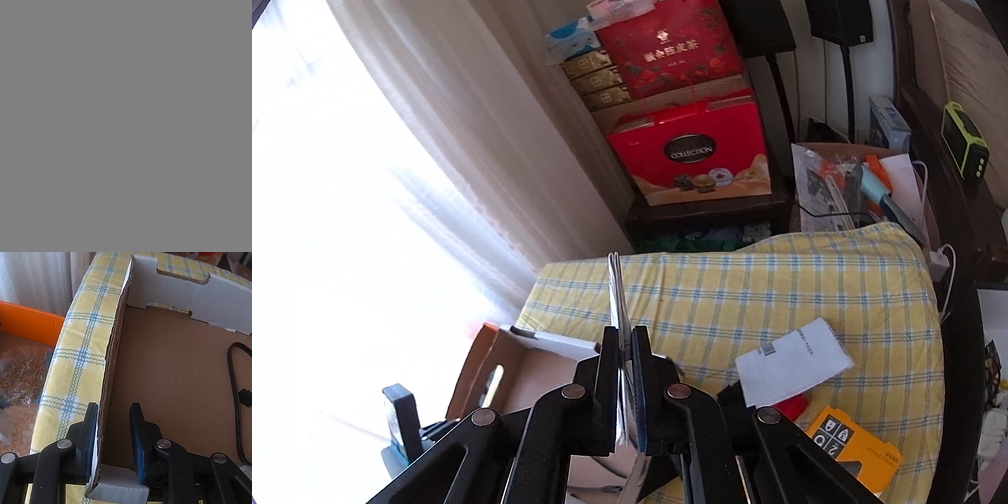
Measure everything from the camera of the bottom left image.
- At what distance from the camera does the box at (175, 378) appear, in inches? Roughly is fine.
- About 6 in.
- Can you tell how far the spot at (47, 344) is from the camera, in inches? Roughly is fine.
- About 12 in.
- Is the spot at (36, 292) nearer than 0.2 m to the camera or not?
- No.
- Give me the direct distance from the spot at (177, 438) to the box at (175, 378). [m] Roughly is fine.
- About 0.05 m.
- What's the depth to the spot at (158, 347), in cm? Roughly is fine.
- About 17 cm.
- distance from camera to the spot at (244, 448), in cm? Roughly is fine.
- About 15 cm.
